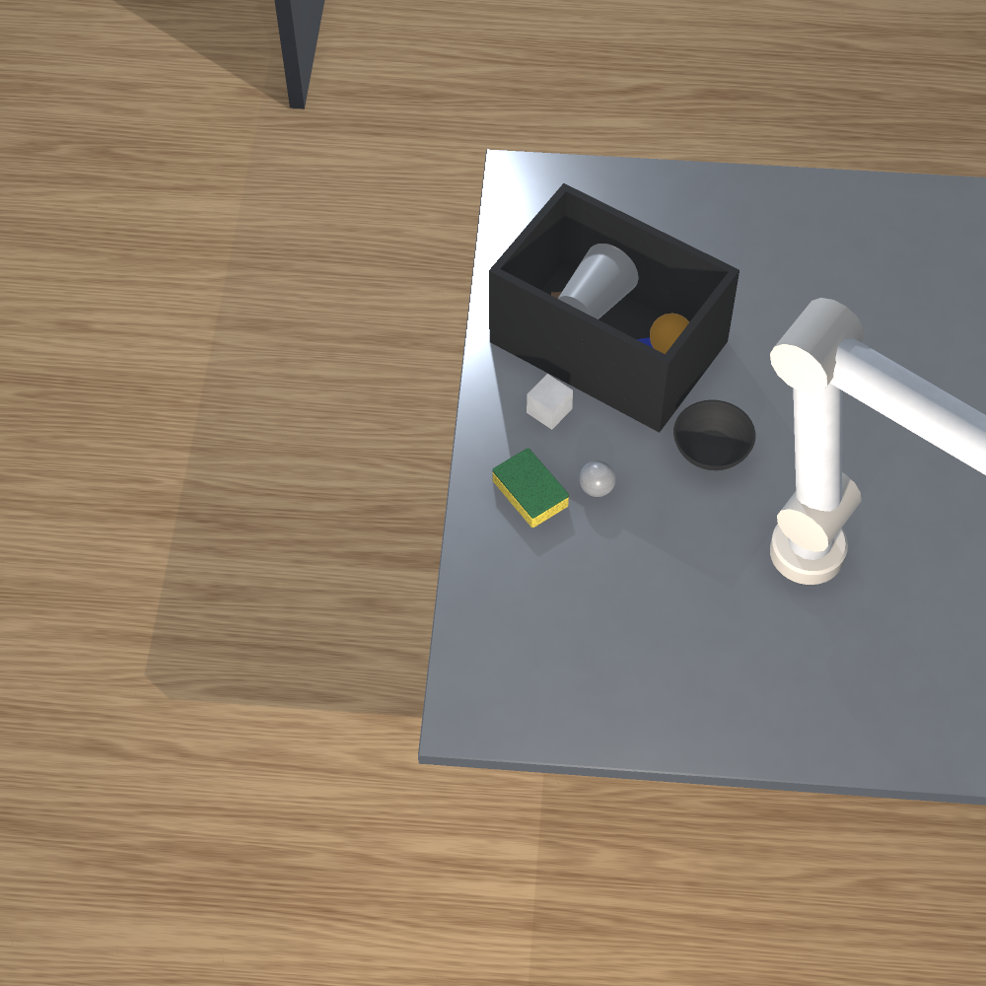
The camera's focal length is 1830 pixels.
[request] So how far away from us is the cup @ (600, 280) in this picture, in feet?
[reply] 8.8
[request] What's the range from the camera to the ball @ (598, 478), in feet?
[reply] 8.5
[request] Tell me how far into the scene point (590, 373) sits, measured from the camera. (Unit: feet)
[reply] 8.8
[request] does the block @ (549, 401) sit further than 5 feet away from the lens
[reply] yes
